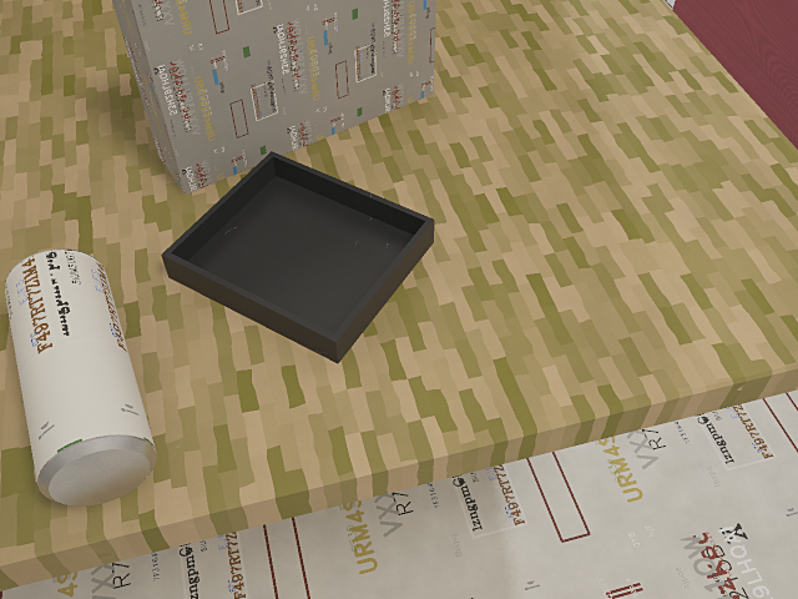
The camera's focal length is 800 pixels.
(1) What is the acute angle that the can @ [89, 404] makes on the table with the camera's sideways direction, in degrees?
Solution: 66 deg.
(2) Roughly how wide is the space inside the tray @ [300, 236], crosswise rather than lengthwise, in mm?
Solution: 100 millimetres.
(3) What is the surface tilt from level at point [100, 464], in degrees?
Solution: 90 deg.
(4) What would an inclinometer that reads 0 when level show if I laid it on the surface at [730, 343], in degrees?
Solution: 0 deg.
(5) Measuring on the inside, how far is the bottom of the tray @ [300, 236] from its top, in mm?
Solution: 17 millimetres.
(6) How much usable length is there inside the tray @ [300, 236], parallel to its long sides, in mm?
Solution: 116 millimetres.
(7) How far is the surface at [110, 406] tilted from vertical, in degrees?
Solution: 56 deg.
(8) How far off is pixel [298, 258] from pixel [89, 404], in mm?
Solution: 164 millimetres.
